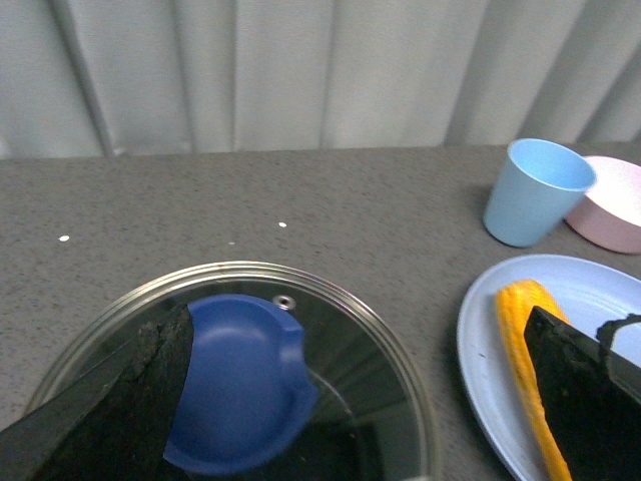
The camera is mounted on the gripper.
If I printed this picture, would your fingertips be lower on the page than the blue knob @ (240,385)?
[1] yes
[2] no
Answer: 2
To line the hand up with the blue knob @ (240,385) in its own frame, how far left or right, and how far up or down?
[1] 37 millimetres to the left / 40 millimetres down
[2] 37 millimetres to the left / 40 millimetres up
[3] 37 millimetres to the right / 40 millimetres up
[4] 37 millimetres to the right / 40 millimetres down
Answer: 1
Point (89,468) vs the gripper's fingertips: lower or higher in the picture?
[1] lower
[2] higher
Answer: 1
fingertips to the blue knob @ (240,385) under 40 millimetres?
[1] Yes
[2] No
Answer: 2
